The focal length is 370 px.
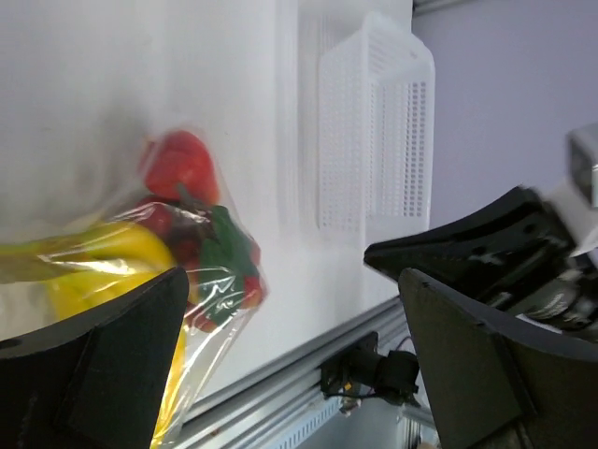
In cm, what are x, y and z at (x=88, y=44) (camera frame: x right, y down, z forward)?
(-18.2, -15.7, 30.9)

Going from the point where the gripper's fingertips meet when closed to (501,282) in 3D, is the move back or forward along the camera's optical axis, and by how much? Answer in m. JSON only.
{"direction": "forward", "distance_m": 0.099}

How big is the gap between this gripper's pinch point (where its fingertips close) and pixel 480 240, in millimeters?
162

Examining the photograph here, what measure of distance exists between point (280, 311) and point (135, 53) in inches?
14.66

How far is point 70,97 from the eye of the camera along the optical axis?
0.302 m

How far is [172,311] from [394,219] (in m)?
0.631

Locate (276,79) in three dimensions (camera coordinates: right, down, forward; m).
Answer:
(-0.033, -0.201, 0.491)

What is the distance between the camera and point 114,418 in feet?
0.296

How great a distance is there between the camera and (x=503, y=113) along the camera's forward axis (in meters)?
0.783

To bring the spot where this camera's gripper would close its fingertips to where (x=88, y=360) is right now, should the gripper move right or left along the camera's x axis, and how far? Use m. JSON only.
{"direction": "left", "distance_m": 0.044}

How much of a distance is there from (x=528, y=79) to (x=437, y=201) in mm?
312

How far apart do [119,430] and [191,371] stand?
8.71 inches

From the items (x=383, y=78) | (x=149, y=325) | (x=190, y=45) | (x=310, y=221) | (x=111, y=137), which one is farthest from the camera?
(x=383, y=78)

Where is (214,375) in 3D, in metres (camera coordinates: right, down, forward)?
(-0.107, 0.183, 0.449)

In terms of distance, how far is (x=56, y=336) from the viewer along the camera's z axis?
7.8 cm

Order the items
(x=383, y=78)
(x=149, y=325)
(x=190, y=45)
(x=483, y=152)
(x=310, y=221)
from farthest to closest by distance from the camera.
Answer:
(x=483, y=152)
(x=383, y=78)
(x=310, y=221)
(x=190, y=45)
(x=149, y=325)

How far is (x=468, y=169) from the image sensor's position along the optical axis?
0.836 meters

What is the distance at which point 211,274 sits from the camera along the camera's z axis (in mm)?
300

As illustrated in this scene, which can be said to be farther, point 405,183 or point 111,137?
point 405,183

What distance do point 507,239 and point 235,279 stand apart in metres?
0.210

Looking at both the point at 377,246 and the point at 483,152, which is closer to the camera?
the point at 377,246

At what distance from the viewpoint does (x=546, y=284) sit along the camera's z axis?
0.767ft

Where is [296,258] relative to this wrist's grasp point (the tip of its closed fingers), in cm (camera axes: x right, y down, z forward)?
(-0.4, 2.8, 41.0)

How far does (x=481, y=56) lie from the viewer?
79.7 cm

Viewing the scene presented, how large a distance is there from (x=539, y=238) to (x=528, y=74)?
0.694 metres

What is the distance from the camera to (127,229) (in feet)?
0.898

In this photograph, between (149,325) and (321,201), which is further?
(321,201)
